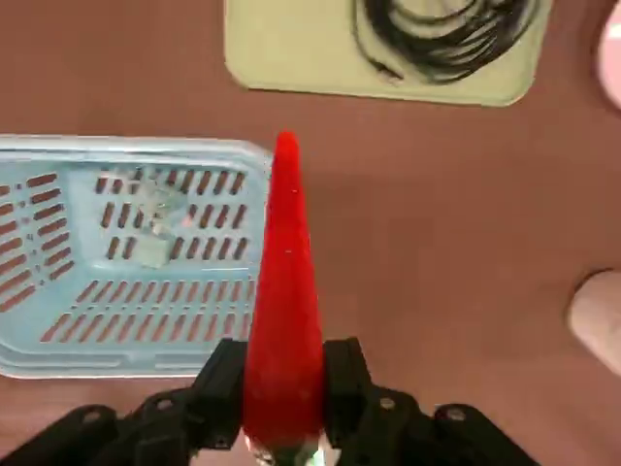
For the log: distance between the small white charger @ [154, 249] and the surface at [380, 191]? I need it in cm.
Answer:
31.3 cm
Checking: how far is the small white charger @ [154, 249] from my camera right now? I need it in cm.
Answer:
49.9 cm
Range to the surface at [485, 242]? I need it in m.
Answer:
0.546 m
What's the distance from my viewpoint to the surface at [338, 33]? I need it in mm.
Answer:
442 mm
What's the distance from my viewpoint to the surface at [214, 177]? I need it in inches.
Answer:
19.4 in
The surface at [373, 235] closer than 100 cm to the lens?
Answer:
yes
